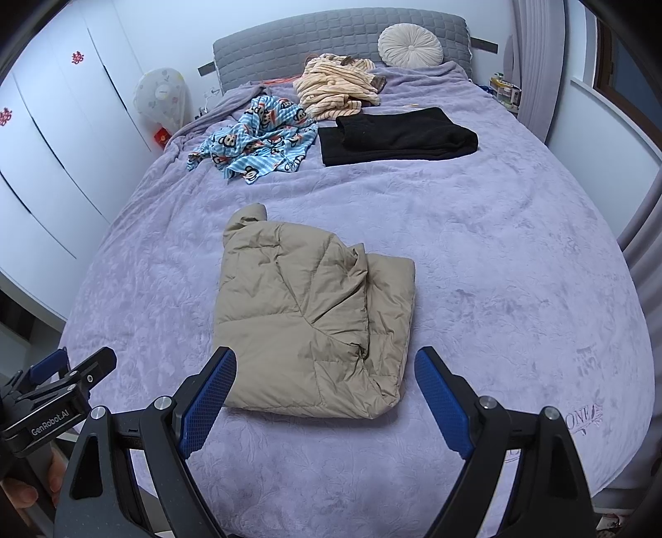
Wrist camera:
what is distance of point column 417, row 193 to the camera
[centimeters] 52.7 cm
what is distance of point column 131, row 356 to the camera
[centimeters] 42.2 cm
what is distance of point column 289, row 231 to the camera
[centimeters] 36.8 cm
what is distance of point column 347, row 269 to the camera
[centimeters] 33.8 cm
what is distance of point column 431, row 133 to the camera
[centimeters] 61.0 cm
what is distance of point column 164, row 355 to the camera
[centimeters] 41.4 cm
